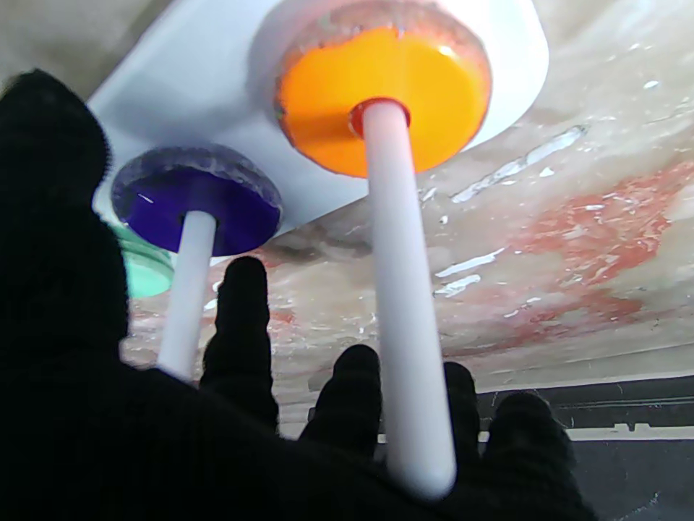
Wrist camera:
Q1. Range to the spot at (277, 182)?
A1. 14.0 cm

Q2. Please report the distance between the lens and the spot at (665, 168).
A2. 16.5 cm

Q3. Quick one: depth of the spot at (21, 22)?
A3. 8.6 cm

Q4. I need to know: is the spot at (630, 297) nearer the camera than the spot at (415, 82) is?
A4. nope

